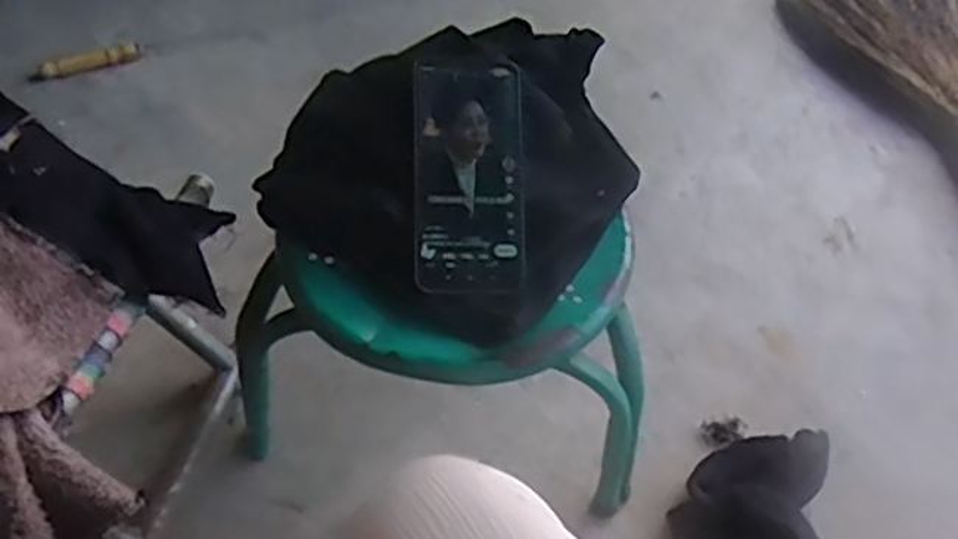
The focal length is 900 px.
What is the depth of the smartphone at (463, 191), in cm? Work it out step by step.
Opposite edges: (464, 64), (470, 292)
Physical size across the view ≈ 16.2 cm
Apparent size = √((470 − 464)² + (292 − 64)²) = 228 px
Distance = focal length × physical size / apparent size = 900 × 16.2 / 228 = 63.9 cm
